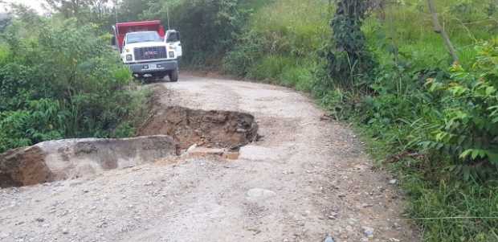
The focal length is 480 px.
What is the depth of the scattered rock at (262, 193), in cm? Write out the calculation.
Opposite edges: (246, 193), (275, 193)
True size: about 30.8 cm
Size in the image = 275 - 246 = 29 px
Depth = focal length * true size / size in the image = 480 * 30.8 / 29 = 509.8 cm
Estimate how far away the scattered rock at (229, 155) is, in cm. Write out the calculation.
Opposite edges: (222, 155), (239, 155)
True size: about 22.1 cm
Size in the image = 239 - 222 = 17 px
Depth = focal length * true size / size in the image = 480 * 22.1 / 17 = 624.0 cm
